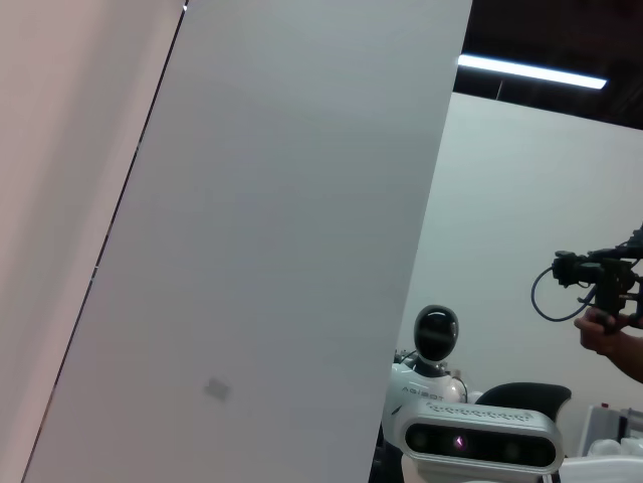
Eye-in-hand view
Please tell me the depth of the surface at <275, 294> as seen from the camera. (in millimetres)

Around 774 mm.

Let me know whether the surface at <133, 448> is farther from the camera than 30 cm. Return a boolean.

True

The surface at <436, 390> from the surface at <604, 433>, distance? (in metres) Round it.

Around 0.94 m.

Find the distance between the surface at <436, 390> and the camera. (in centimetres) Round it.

Around 219 cm.

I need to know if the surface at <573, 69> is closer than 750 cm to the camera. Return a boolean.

True

